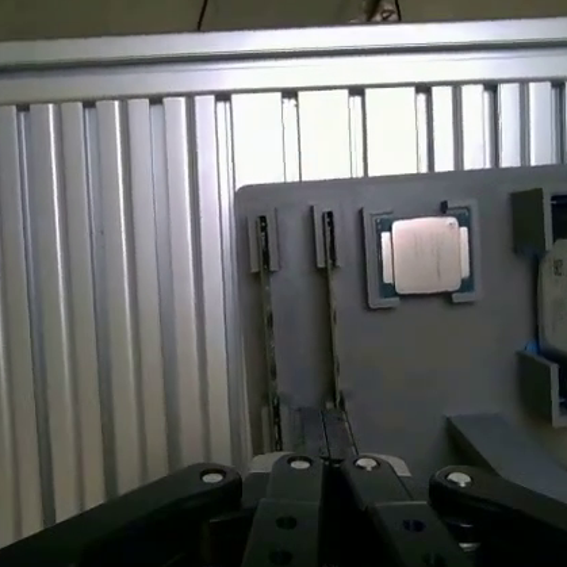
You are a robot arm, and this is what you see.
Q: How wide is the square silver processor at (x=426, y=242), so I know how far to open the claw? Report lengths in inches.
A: 1.6
